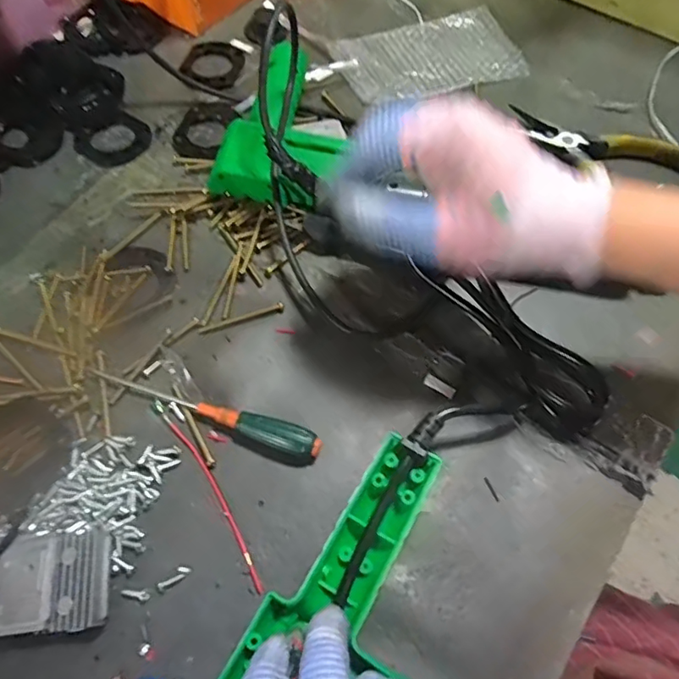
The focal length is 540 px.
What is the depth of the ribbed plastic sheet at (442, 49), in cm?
48.3
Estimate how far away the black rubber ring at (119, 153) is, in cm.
42.8
